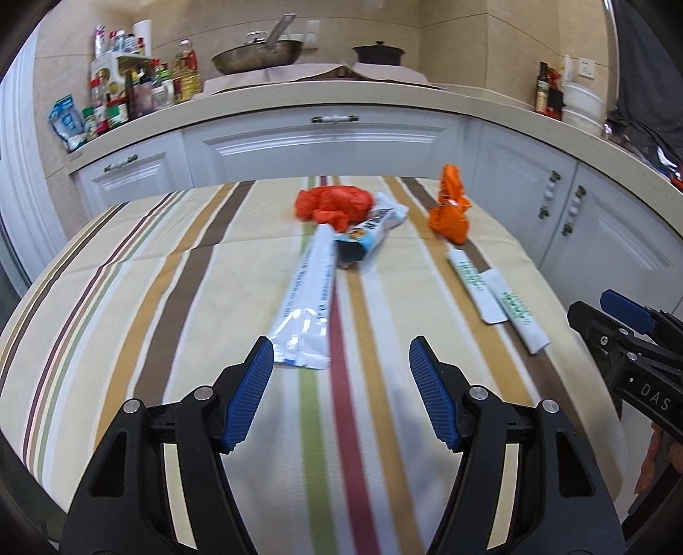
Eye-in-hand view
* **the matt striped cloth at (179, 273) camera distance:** 23.2 centimetres
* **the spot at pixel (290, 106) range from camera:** 53.1 centimetres
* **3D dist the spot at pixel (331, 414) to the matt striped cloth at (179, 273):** 20.3 centimetres
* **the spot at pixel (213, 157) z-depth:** 56.6 centimetres
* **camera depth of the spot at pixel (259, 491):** 9.8 centimetres
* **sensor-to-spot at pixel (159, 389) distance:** 13.8 centimetres
